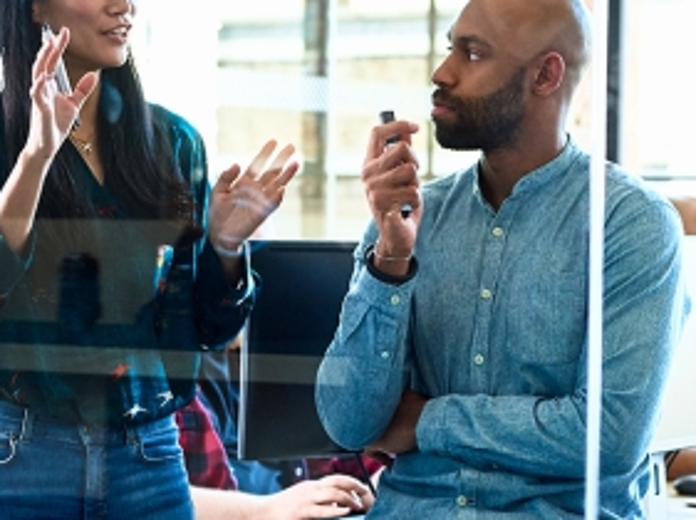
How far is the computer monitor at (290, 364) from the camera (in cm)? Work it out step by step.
Edge pixels: (302, 241), (287, 460)
Actual size ≈ 32.1 cm
Apparent size = sqrt((302 - 287)^2 + (460 - 241)^2) = 220 px
Focal length ≈ 2000 px
Distance from the camera = focal length * actual size / apparent size = 2000 * 32.1 / 220 = 291.8 cm
